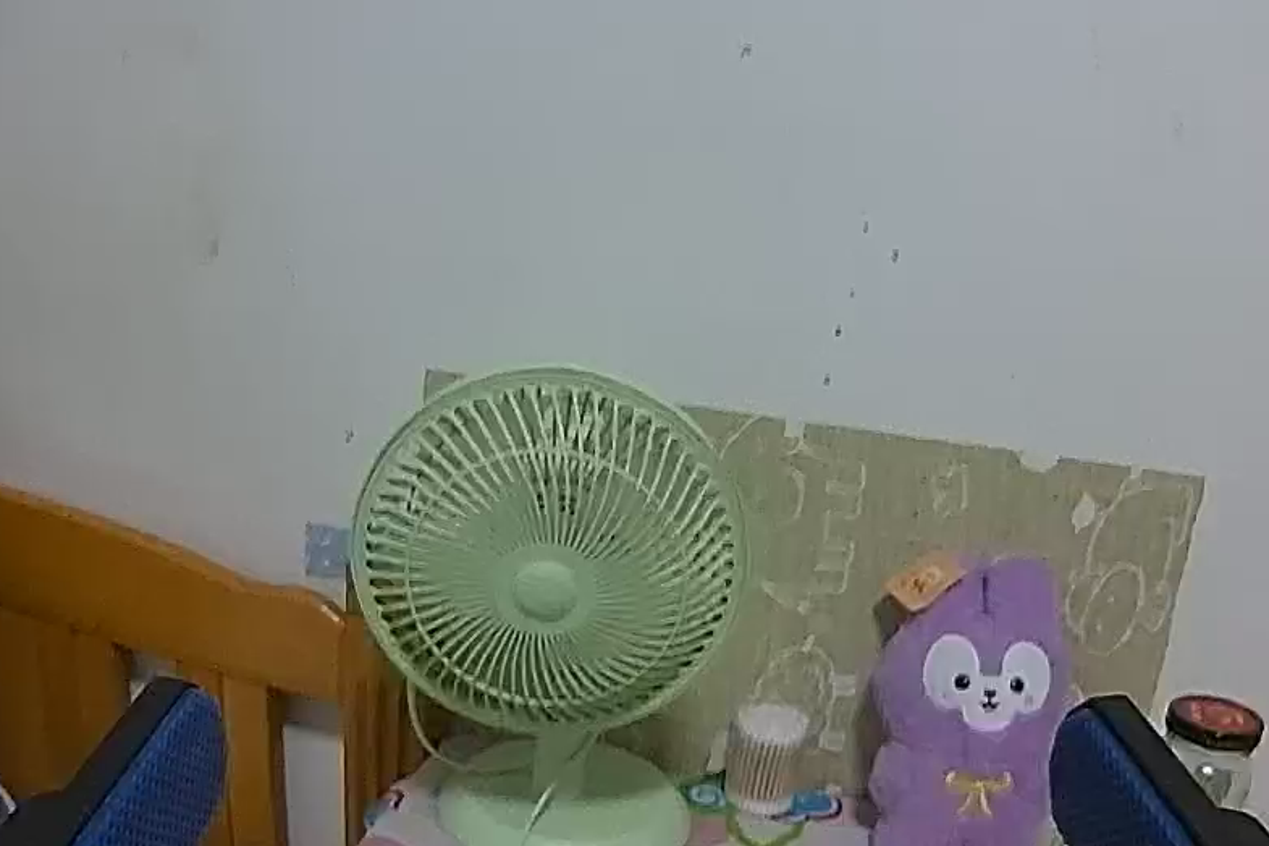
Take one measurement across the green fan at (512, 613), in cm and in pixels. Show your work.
True size ≈ 20.6 cm
Edges: (352, 578), (707, 657)
Size in the image = √((707 − 352)² + (657 − 578)²) = 364 px
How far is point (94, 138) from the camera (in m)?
0.757
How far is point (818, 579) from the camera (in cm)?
71.3
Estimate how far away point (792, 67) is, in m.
0.673
